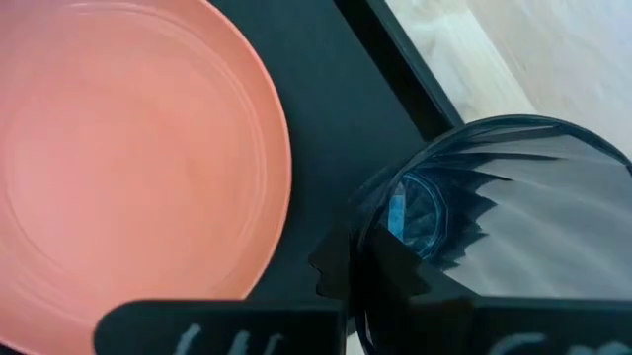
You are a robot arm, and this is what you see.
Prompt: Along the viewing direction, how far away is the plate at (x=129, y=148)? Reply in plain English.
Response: Somewhere near 22.0 cm.

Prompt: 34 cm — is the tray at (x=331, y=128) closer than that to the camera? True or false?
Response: True.

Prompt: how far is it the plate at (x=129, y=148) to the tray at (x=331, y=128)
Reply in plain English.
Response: Just about 14.1 cm.

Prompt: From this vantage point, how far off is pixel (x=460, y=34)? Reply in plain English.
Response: It's roughly 22.1 cm from the lens.

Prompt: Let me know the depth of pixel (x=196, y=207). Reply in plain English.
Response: The depth is 22.3 cm.

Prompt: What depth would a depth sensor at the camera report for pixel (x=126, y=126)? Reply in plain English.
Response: 21.9 cm.

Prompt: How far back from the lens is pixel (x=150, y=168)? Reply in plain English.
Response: 22.1 cm from the camera.

